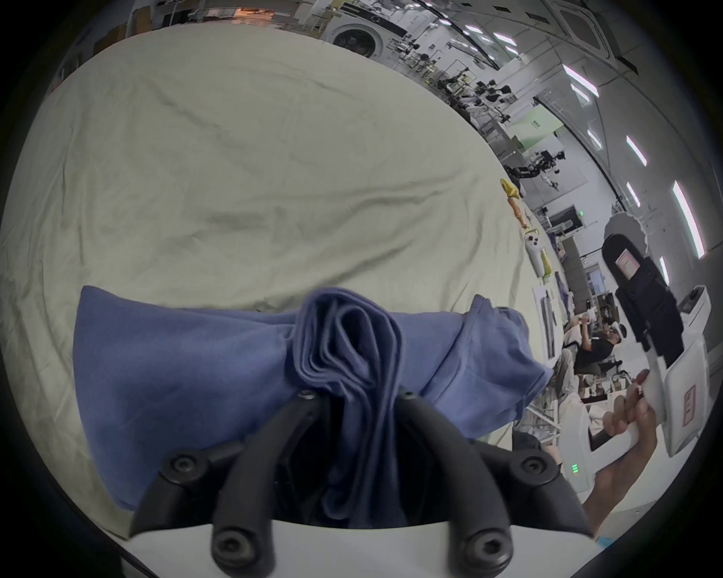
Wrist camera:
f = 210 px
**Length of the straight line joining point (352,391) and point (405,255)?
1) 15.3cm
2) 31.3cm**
1) 15.3cm

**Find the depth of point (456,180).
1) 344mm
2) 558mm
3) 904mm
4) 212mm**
1) 344mm

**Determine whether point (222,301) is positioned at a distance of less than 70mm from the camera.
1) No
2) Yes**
1) No

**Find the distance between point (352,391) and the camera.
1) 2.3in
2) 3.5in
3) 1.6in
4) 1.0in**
2) 3.5in

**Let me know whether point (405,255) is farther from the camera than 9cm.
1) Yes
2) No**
1) Yes

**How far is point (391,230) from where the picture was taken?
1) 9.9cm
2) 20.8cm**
2) 20.8cm

